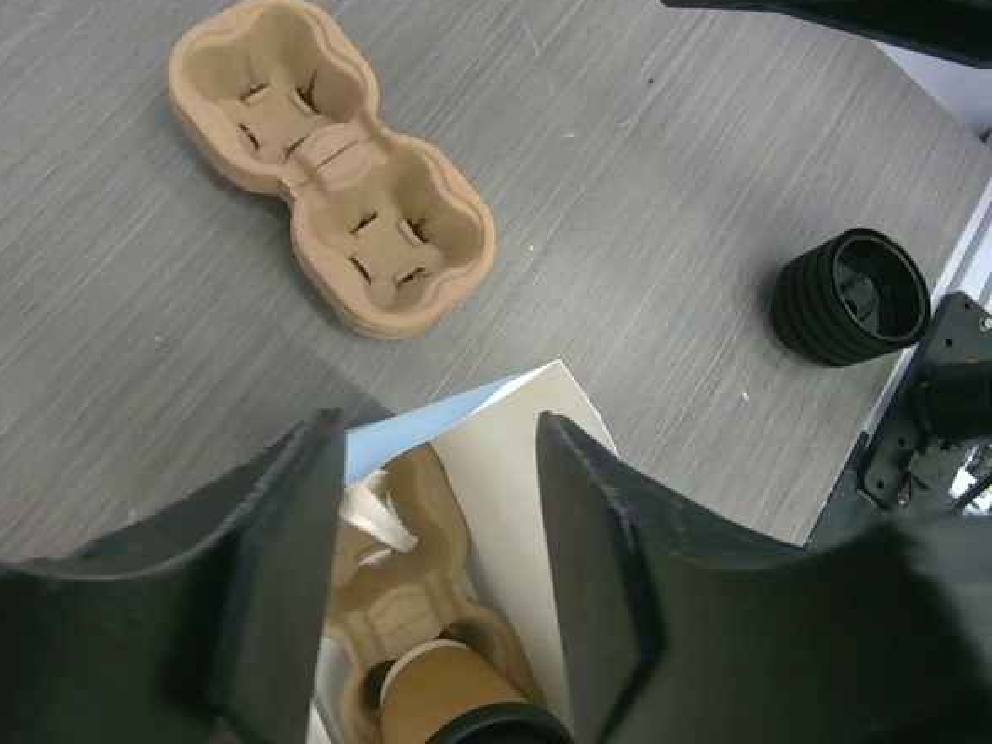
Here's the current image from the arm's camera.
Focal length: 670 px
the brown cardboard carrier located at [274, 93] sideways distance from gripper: left 108 millimeters
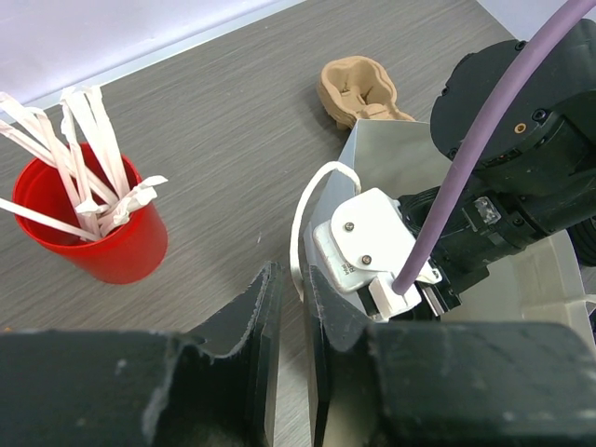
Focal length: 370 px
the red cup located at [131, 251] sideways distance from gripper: left 163 millimeters
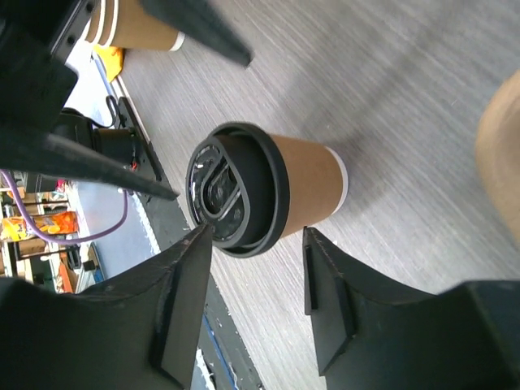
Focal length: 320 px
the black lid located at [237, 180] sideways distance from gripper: left 11 millimeters
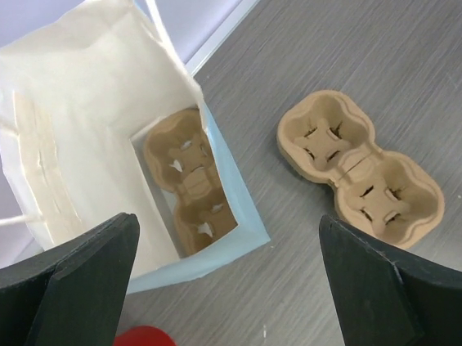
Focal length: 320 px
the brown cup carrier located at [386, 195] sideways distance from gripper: right 197 millimeters
